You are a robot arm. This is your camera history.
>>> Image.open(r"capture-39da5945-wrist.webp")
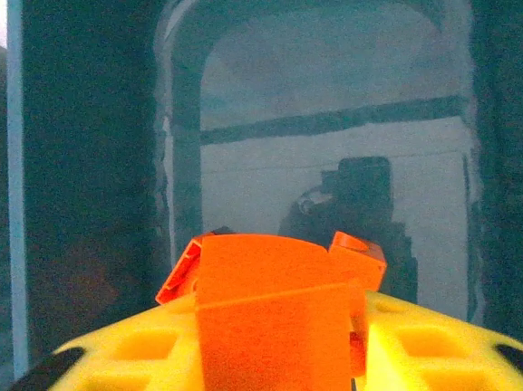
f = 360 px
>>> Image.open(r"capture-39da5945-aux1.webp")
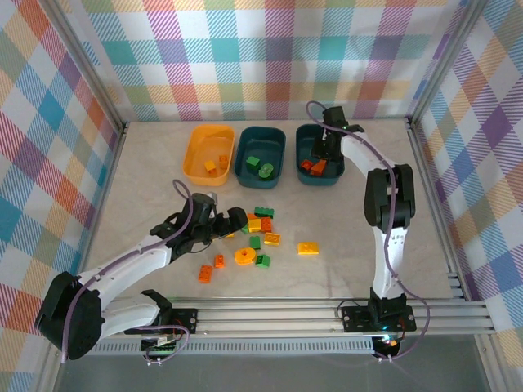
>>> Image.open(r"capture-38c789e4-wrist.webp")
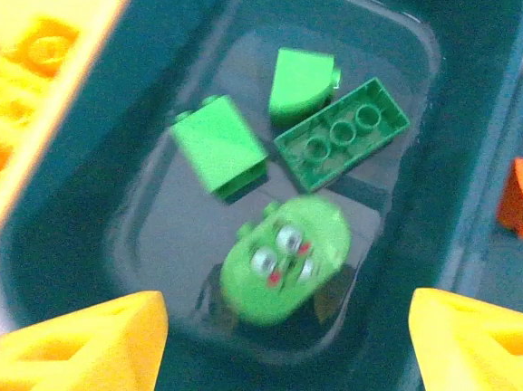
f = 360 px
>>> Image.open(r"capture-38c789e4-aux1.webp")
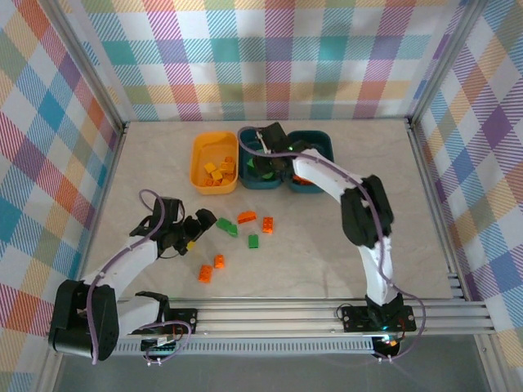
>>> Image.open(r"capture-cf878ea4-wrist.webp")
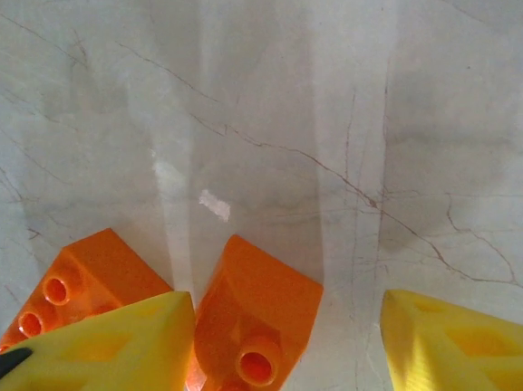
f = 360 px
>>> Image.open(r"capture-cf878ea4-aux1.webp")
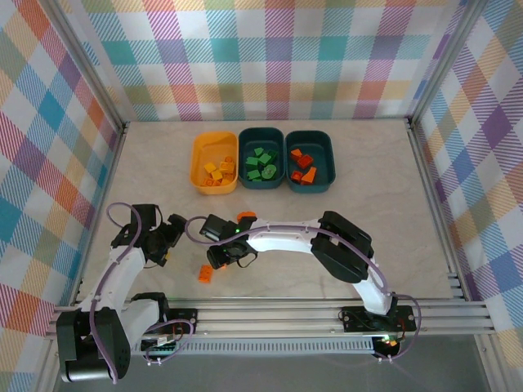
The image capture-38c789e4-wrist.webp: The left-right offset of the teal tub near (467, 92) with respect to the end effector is 9 cm right.
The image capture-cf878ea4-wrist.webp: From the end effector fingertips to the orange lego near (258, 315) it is 1 cm.
